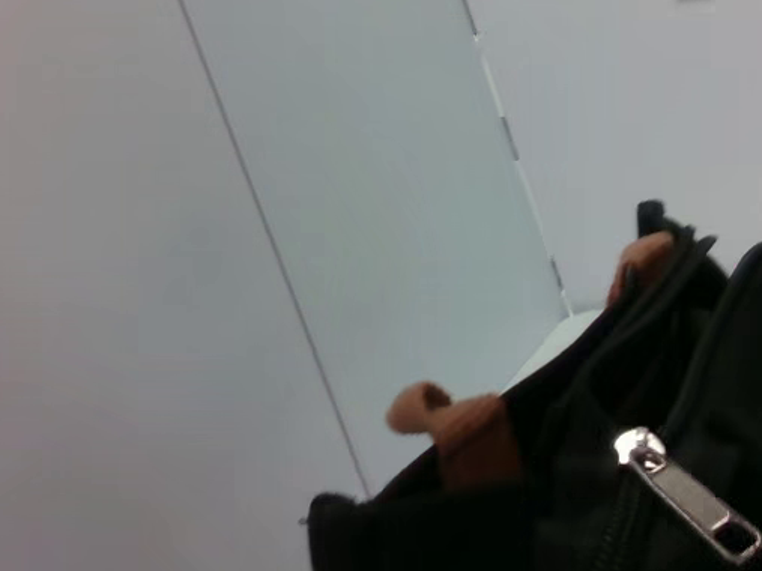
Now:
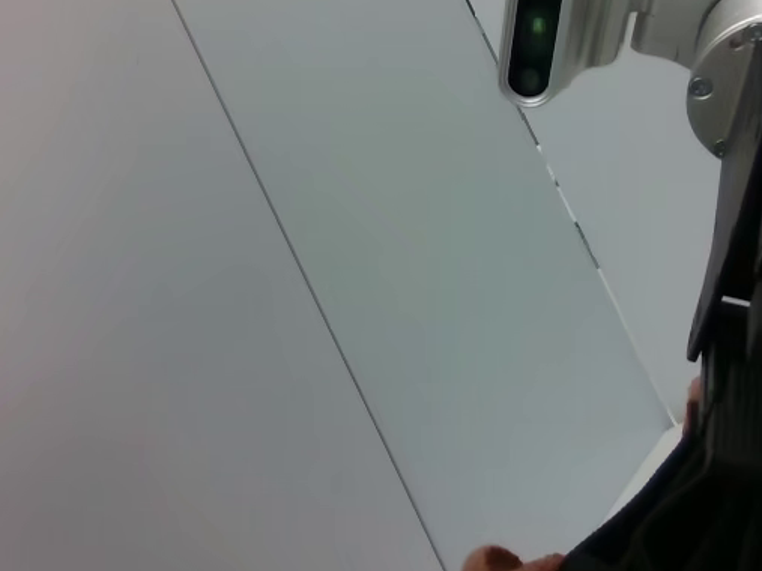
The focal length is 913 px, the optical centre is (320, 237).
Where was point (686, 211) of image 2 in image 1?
[602, 112]
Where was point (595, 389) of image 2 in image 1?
[496, 280]
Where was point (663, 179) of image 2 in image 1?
[585, 79]
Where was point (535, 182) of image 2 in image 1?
[461, 71]
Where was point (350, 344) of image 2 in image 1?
[264, 215]
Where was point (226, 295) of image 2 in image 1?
[139, 151]
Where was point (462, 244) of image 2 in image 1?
[383, 125]
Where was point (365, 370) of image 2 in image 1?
[278, 242]
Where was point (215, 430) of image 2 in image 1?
[121, 288]
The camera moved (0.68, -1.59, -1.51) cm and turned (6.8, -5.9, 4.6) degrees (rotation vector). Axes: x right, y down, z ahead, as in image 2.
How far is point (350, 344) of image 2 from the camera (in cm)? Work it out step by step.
Same point in image 1: (264, 215)
Lens distortion: small
Corrected for the turn = (264, 215) rotated by (-6.8, 5.9, -4.6) degrees = (361, 324)
Parallax in y = 324 - 344 = -20 px
Pixels from centre = 324 - 237 = 87 px
Depth = (focal length × move down - pixels from centre × move ahead) / parallax = (913 × (-1.59) - 87 × (-1.51)) / (-20) = (-1451.67 - (-131.37)) / (-20) = -1320.3 / (-20) = 66.0 cm
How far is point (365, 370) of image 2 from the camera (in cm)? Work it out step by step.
Same point in image 1: (278, 242)
Lens distortion: small
Corrected for the turn = (278, 242) rotated by (-6.8, 5.9, -4.6) degrees = (377, 351)
Parallax in y = 351 - 370 = -19 px
Pixels from centre = 351 - 237 = 114 px
Depth = (focal length × move down - pixels from centre × move ahead) / parallax = (913 × (-1.59) - 114 × (-1.51)) / (-19) = (-1451.67 - (-172.14)) / (-19) = -1279.53 / (-19) = 67.3 cm
